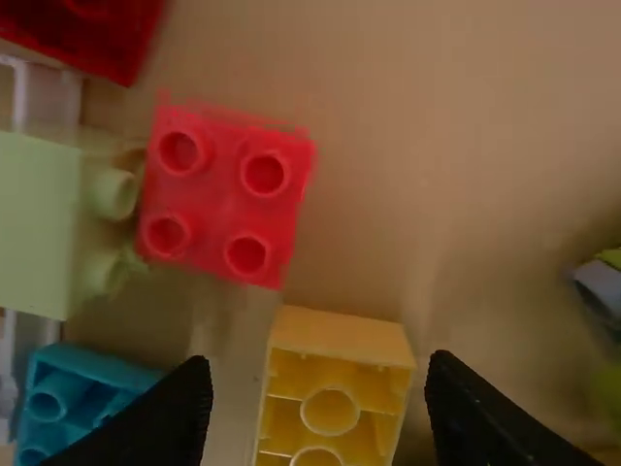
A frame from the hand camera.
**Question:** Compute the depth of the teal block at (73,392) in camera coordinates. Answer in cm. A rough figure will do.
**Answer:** Roughly 9 cm from the viewpoint.

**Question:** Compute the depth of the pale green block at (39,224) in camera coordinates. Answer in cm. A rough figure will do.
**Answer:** Roughly 7 cm from the viewpoint.

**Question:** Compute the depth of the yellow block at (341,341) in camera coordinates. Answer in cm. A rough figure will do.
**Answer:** Roughly 9 cm from the viewpoint.

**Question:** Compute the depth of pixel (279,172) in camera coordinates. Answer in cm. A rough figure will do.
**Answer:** Roughly 7 cm from the viewpoint.

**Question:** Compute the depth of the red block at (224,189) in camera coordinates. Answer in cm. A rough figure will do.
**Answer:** Roughly 7 cm from the viewpoint.

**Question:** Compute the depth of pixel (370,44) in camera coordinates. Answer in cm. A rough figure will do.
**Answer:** Roughly 9 cm from the viewpoint.

